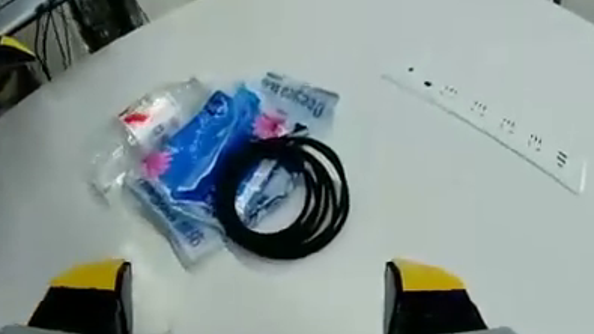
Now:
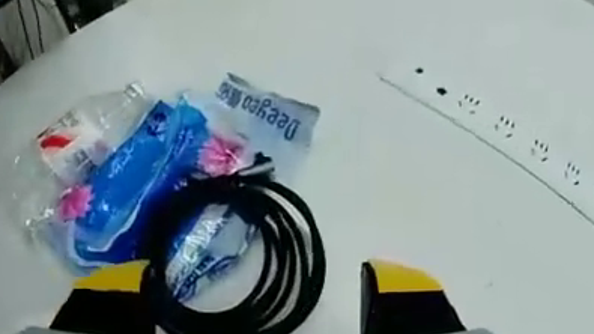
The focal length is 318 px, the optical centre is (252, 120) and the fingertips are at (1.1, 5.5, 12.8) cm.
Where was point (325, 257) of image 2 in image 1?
[349, 193]
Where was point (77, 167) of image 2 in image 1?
[155, 138]
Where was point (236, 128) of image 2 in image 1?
[279, 108]
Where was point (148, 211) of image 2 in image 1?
[222, 162]
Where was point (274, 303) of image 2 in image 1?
[314, 223]
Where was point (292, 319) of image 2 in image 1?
[327, 234]
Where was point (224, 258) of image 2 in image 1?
[276, 197]
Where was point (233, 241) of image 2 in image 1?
[281, 185]
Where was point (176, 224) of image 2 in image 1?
[239, 174]
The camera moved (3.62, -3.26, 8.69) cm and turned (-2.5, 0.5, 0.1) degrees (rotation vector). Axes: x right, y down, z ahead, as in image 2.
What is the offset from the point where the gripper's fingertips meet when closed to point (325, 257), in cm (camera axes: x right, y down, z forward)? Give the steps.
Same point in image 1: (349, 193)
Lens distortion: too large to triangulate
Depth by eye: about 18.0 cm
Right of the camera: about 4.6 cm
Down from the camera: about 8.5 cm
Offset = (right, down, depth) - fingertips = (4.6, 8.5, 18.0) - (1.1, 5.5, 12.8) = (3.5, 3.0, 5.2) cm
Would closing now pinch that exact spot? no
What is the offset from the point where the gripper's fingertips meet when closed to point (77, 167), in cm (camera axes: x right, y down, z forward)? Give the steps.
Same point in image 1: (155, 138)
Lens distortion: too large to triangulate
Depth by eye: about 21.8 cm
Right of the camera: about -13.6 cm
Down from the camera: about 3.6 cm
Offset = (right, down, depth) - fingertips = (-13.6, 3.6, 21.8) - (1.1, 5.5, 12.8) = (-14.7, -1.9, 9.0) cm
Would closing now pinch that exact spot? no
